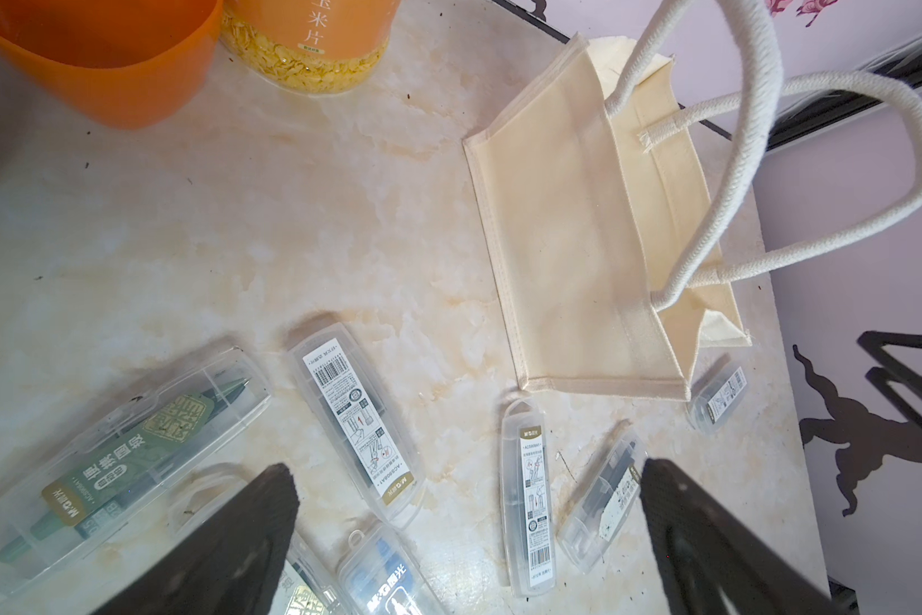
Operator: Splitting the image down the middle and listing items per half, on which half's list, left or right, does the canvas bag seen at [603, 225] not appear?
Robot: left
Operator: To move the canvas bag seen at [603, 225] farther from the middle of the picture, which way would it have to go, left or right?
Robot: right
